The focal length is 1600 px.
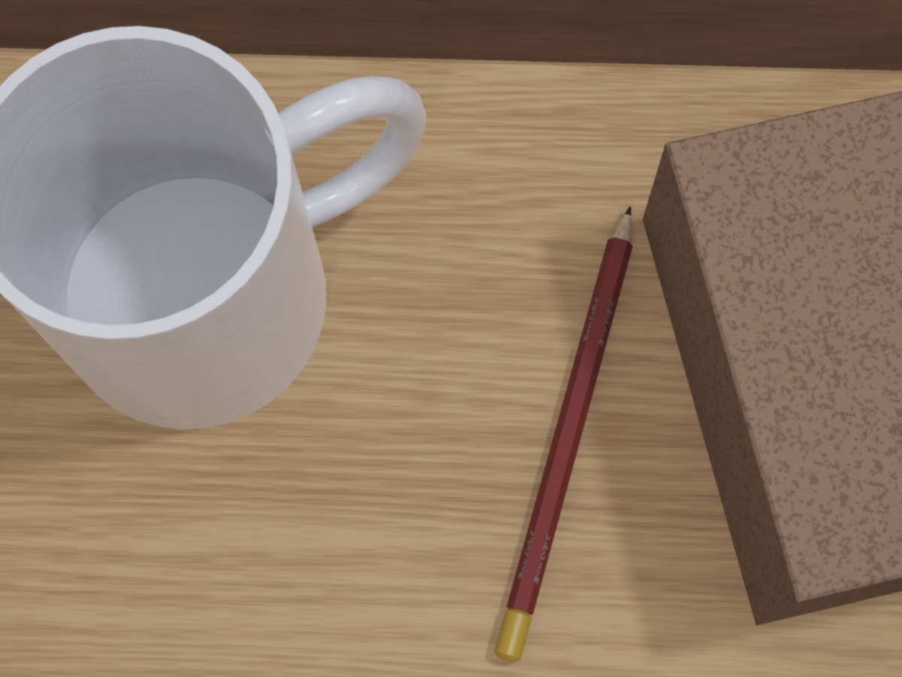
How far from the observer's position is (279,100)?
18.08 inches

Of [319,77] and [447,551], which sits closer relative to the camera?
[447,551]

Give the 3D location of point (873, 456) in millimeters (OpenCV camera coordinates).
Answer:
(98, 27, 372)

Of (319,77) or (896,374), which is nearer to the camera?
(896,374)

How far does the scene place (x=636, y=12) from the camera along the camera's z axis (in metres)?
1.436

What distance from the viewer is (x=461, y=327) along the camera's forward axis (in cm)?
44.0

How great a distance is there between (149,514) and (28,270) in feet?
0.243

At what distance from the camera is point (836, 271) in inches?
15.12

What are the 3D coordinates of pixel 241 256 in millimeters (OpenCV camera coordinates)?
(-58, -23, 442)

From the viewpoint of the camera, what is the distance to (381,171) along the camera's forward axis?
1.374ft

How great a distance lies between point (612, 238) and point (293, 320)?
96 mm

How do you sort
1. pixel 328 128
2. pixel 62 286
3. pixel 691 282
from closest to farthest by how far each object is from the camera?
pixel 328 128, pixel 691 282, pixel 62 286

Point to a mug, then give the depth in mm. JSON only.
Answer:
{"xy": [176, 217], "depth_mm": 446}

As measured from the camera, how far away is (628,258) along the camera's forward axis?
44.1cm

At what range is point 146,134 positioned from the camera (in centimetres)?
41.6

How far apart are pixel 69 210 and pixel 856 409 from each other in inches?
8.21

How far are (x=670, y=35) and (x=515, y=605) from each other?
3.566 ft

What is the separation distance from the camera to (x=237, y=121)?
39.5 centimetres
